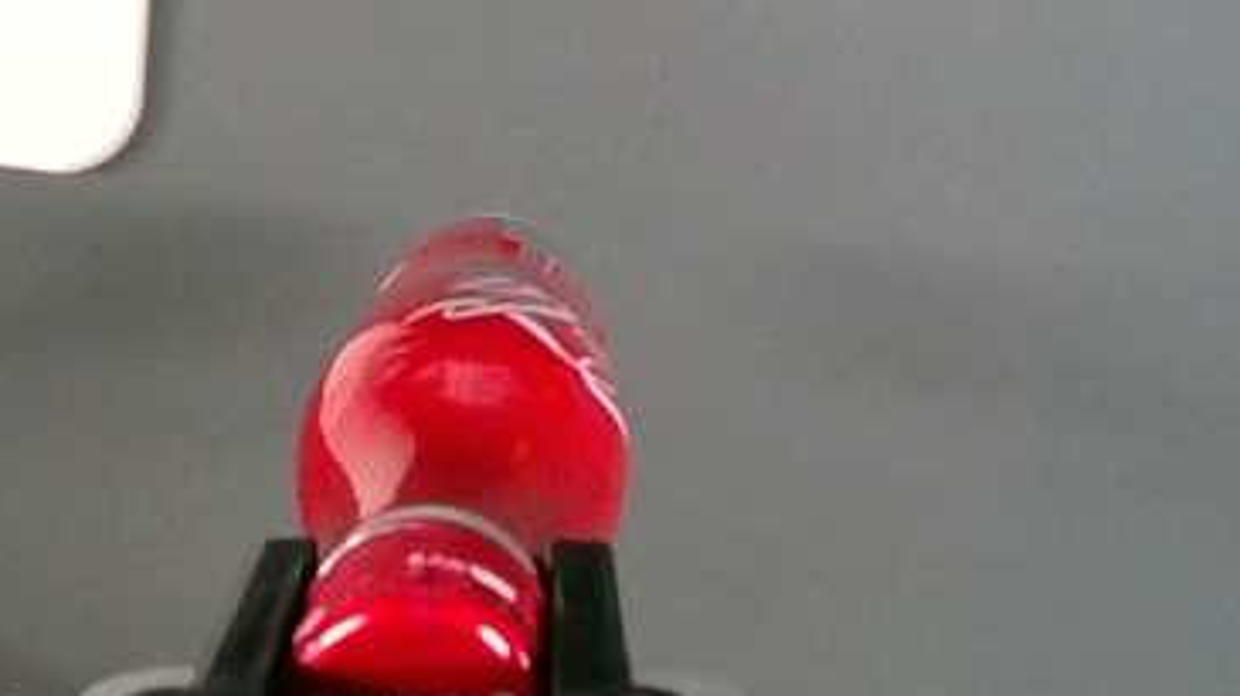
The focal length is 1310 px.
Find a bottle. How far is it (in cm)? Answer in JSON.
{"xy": [463, 432], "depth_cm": 18.0}
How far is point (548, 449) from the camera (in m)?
0.185
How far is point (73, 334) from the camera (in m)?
0.544
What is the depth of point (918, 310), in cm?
54.8
